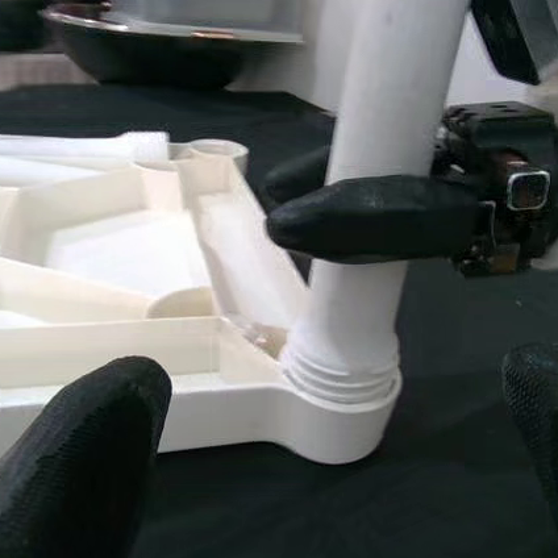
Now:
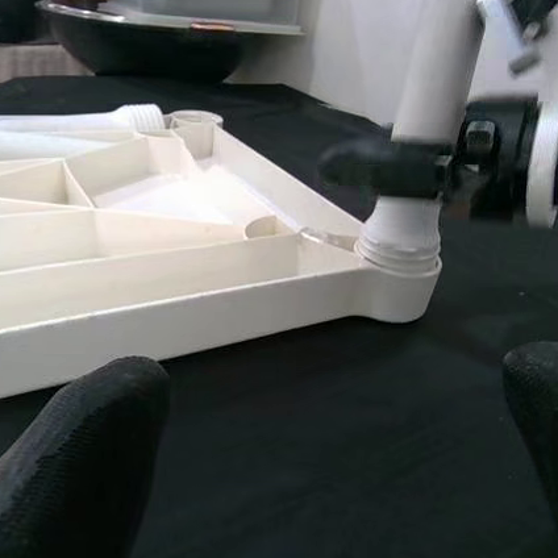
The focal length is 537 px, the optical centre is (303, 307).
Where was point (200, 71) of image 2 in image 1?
[202, 79]
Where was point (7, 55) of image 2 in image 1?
[12, 64]
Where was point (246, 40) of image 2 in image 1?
[248, 48]
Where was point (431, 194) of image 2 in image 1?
moved
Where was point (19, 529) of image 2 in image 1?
on the gripper
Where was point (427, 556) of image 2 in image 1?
out of view
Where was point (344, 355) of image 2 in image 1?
hidden
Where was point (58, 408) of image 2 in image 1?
on the gripper
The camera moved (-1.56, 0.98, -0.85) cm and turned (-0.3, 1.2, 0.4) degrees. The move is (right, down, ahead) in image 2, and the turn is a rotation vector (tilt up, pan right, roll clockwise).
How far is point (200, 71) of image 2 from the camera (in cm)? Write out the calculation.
In image 1: (202, 79)
Lens distortion: small
Without the rotation = (202, 79) rotated by (0.3, -1.2, -0.4) degrees = (188, 75)
Parallax in x = 188 − 200 = -12 px
Pixels from centre = 188 − 303 = -115 px
Depth = (focal length × move right − pixels from centre × move ahead) / parallax = (537 × (-1.56) − (-115) × (-0.85)) / (-12) = (-837.72 − 97.75) / (-12) = -935.47 / (-12) = 78.0 cm
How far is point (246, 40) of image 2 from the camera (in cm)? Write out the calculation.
In image 1: (248, 48)
Lens distortion: small
Without the rotation = (248, 48) rotated by (0.3, -1.2, -0.4) degrees = (235, 44)
Parallax in x = 235 − 246 = -11 px
Pixels from centre = 235 − 303 = -68 px
Depth = (focal length × move right − pixels from centre × move ahead) / parallax = (537 × (-1.56) − (-68) × (-0.85)) / (-11) = (-837.72 − 57.8) / (-11) = -895.52 / (-11) = 81.4 cm
